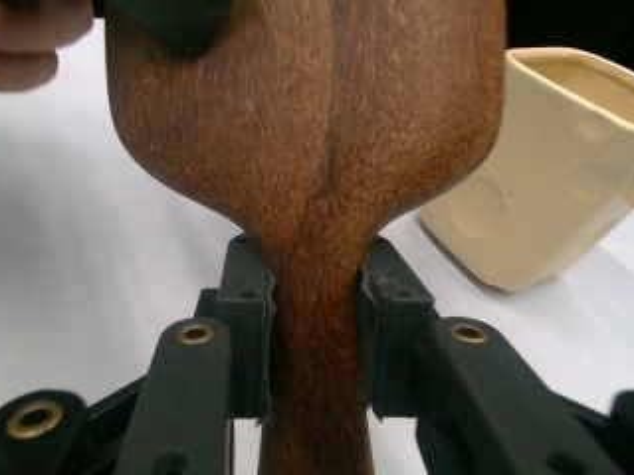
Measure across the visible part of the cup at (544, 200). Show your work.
Real span ≈ 13.4 cm
Opposite edges: (497, 286), (618, 66)
Span in pixels = √((618 - 497)² + (286 - 66)²) = 251 px
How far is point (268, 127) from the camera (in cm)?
8.4
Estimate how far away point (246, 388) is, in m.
0.074
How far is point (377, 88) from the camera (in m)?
0.083
